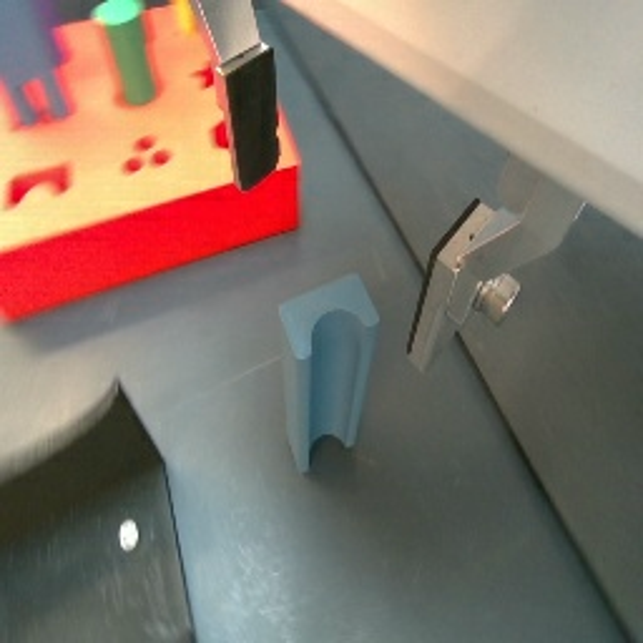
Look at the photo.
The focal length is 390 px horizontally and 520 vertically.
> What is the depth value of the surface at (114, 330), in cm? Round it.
28
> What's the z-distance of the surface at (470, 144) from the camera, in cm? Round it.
29
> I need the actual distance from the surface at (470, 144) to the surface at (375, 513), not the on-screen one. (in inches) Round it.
8
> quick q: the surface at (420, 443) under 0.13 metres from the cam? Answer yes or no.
no
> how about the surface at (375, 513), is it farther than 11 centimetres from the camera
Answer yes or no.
yes
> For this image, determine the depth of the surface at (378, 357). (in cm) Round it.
28
